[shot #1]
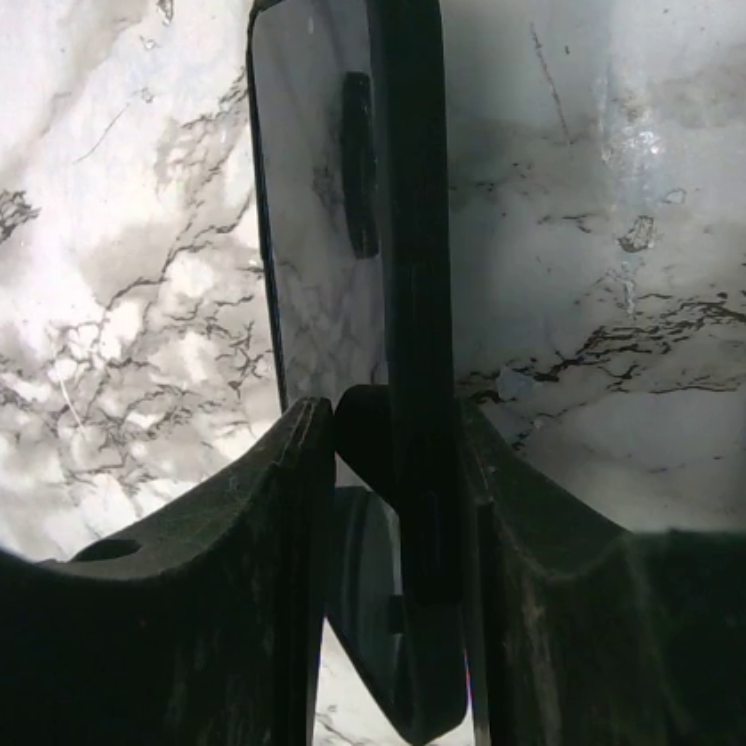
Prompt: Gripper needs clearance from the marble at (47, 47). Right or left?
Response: right

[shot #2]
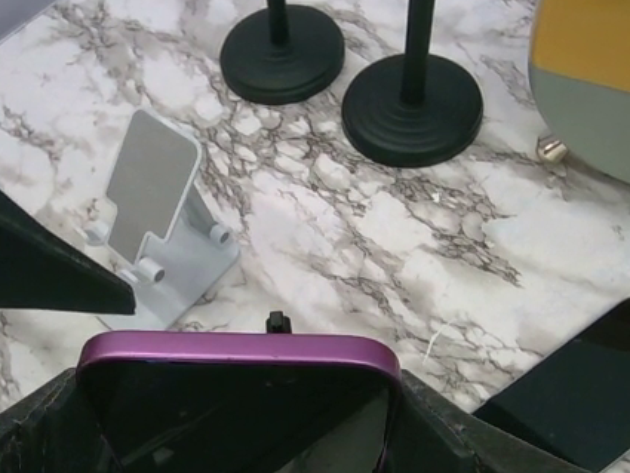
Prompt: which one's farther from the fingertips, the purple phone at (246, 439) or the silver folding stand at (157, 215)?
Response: the silver folding stand

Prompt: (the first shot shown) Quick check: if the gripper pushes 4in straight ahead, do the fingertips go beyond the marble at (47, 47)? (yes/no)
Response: no

